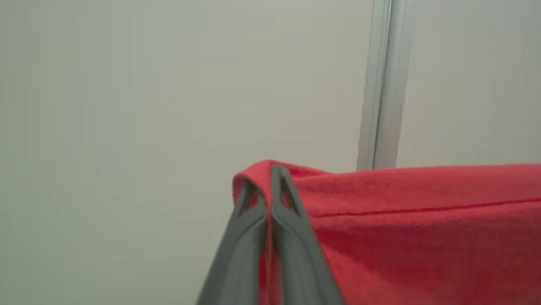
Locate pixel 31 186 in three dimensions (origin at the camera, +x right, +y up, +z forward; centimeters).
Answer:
(-43.2, -6.1, 49.1)

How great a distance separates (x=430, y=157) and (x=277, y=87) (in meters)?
0.29

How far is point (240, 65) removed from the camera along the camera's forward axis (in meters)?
0.45

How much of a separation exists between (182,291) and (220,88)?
38.4 centimetres

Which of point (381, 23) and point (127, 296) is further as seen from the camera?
point (127, 296)

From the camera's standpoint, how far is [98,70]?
45.6 cm

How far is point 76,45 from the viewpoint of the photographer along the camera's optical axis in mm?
449

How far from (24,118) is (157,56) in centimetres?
26.2

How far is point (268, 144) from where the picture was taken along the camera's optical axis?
0.47 m

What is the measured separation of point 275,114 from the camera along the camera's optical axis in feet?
1.52

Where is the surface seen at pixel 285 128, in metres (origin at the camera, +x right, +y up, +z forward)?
(0.026, 0.041, 0.468)

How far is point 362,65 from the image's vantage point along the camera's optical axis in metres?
0.45

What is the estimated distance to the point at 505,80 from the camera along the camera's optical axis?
1.492 ft

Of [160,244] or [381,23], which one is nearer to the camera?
[381,23]

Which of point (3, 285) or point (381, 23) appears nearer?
point (381, 23)

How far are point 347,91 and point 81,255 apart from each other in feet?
1.86

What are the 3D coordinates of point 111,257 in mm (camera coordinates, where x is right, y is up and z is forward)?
(-295, -196, 510)

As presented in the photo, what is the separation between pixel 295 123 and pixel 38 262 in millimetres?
552

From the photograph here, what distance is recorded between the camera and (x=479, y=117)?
1.523 ft

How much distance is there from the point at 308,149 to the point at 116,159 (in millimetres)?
334

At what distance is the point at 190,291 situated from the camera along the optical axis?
516 mm
